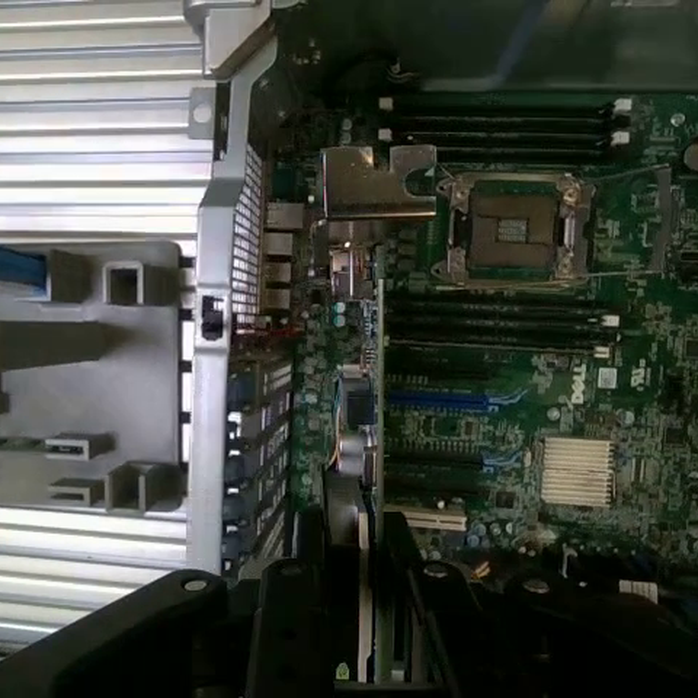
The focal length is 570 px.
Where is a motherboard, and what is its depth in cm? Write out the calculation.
Position in the image: (535, 327)
Endpoints: (497, 549), (513, 93)
Size in pixels = √((513 - 497)² + (549 - 93)²) = 456 px
Real size ≈ 30.5 cm
Distance from the camera = focal length × real size / size in pixels = 570 × 30.5 / 456 = 38.1 cm
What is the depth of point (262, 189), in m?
0.366
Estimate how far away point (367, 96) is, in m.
0.386
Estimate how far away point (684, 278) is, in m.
0.364
